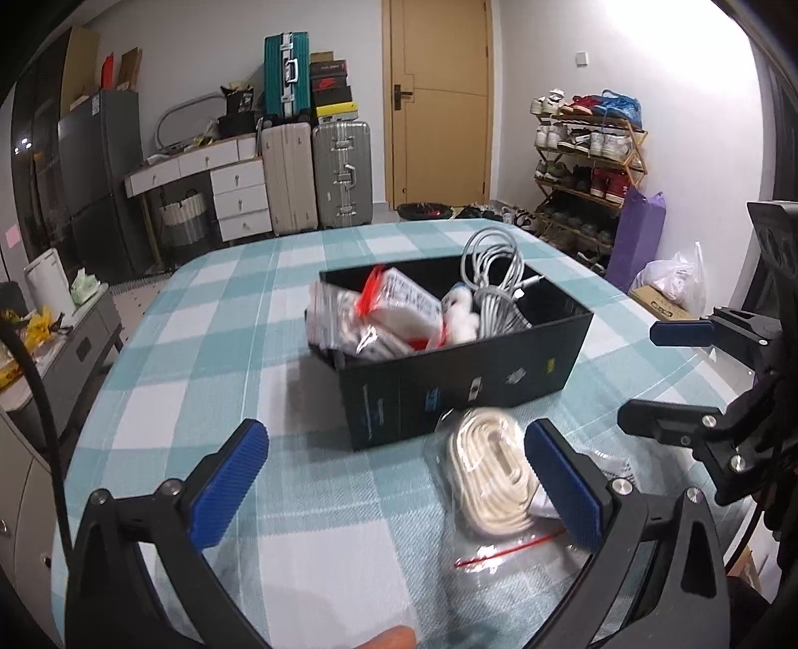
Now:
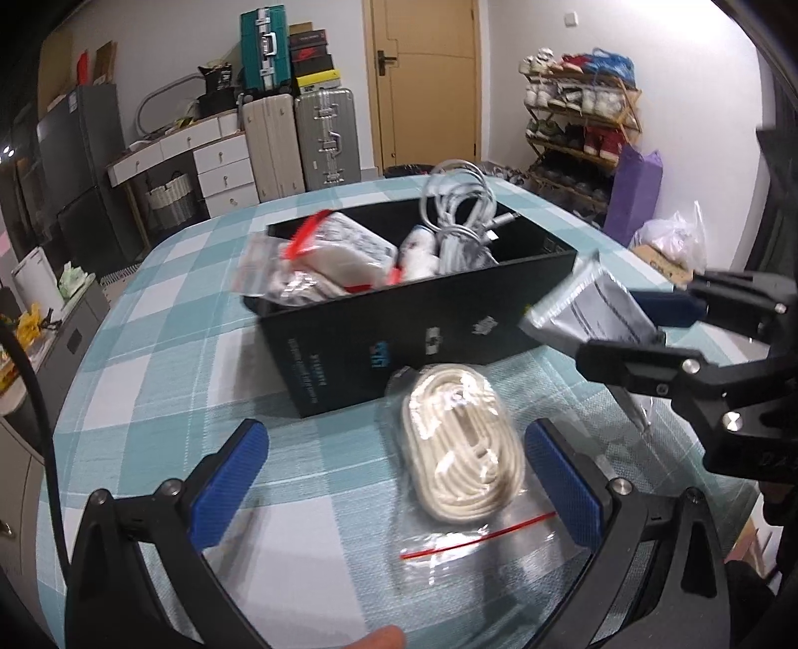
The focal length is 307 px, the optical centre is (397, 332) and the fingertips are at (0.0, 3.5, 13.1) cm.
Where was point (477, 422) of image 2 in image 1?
[510, 456]
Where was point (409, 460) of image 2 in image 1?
[456, 487]
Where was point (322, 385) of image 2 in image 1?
[380, 424]
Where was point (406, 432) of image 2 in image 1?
[453, 464]
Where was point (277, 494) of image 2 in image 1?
[336, 518]
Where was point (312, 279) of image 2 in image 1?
[376, 332]
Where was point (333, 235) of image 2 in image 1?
[396, 295]
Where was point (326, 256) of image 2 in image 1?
[392, 314]
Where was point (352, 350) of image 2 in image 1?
[410, 396]
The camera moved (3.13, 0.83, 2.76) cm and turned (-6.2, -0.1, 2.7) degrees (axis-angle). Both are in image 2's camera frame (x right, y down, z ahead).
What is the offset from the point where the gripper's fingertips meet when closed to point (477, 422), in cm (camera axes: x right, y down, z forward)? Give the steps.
Match in image 1: (510, 456)
Lens distortion: too large to triangulate
Depth by eye ≈ 14.4 cm
Right of the camera ≈ 4.0 cm
Down from the camera ≈ 4.5 cm
From the fingertips = (right, down, depth) - fingertips = (4.0, 4.5, 14.4) - (0.0, 3.5, 13.1) = (4.0, 1.0, 1.3) cm
Between the fingers? maybe
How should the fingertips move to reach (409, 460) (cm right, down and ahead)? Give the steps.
Match in image 1: (456, 487)
Lens distortion: too large to triangulate
Depth by eye ≈ 13.7 cm
Right of the camera ≈ 0.6 cm
Down from the camera ≈ 6.1 cm
From the fingertips = (right, down, depth) - fingertips = (0.6, 6.1, 13.7) - (0.0, 3.5, 13.1) = (0.6, 2.6, 0.6) cm
Between the fingers? no
